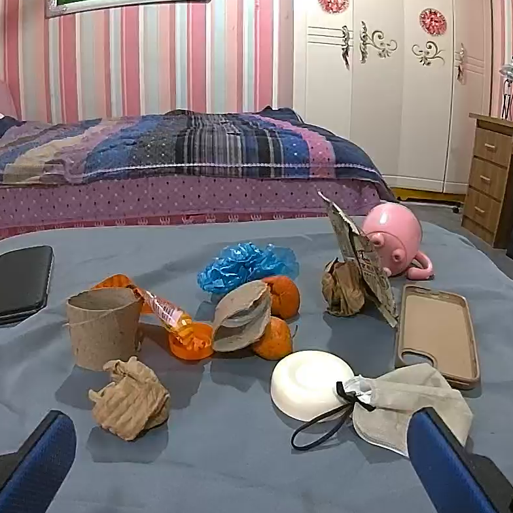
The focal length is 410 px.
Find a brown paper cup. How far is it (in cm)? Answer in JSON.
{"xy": [102, 317], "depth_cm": 28.7}
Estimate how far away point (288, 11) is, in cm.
239.3
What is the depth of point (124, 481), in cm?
21.7
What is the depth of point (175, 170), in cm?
124.9
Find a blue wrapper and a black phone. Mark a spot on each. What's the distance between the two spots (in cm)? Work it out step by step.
Blue wrapper: pixel (240, 264), depth: about 39.8 cm
Black phone: pixel (15, 290), depth: about 38.8 cm
Offset across the image: about 24.3 cm
Depth offset = 39.8 - 38.8 = 1.0 cm
Total distance = sqrt(offset across the image^2 + depth offset^2) = sqrt(24.3^2 + 1.0^2) = 24.3 cm
